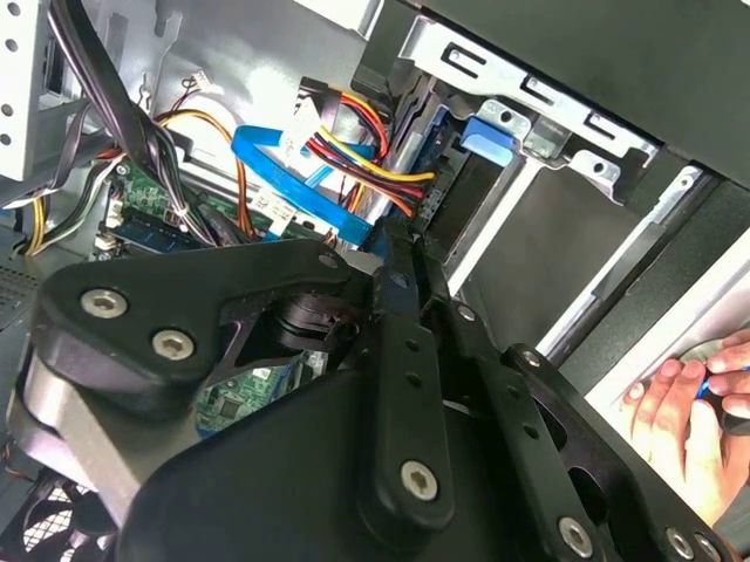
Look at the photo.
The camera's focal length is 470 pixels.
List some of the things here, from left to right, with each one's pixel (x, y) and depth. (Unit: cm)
black cable bundle: [75, 131], 21.5 cm
black cable bundle: [77, 212], 31.3 cm
green circuit board: [141, 193], 31.0 cm
black cable bundle: [147, 144], 21.7 cm
green circuit board: [220, 405], 40.6 cm
blue plastic latch: [481, 138], 14.4 cm

